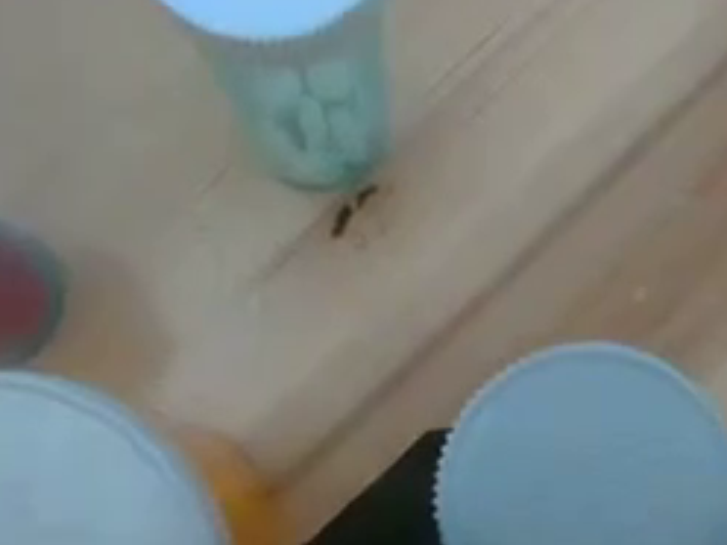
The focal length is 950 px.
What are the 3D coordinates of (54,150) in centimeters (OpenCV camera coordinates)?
(-4.7, -1.9, 15.3)

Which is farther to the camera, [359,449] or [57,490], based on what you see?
[359,449]

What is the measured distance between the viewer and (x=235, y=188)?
151 millimetres

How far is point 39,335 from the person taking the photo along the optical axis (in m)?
0.144

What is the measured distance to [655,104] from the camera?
0.151 metres

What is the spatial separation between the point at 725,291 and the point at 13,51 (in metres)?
0.118

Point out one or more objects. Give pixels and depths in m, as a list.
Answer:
- small white-capped medicine bottle [590, 499]: 0.077 m

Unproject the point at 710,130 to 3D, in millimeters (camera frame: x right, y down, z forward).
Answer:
(56, -23, 149)

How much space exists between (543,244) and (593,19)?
3.9cm

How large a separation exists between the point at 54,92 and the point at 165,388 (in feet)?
0.163

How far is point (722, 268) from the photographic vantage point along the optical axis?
5.73 inches

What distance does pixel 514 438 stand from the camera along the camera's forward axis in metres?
0.079

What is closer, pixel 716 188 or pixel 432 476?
pixel 432 476

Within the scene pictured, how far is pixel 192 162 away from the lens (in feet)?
0.499

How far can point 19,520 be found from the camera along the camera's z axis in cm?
7.7

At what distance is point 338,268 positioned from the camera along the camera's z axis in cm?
14.8

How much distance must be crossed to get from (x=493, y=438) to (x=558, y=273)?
7.2cm
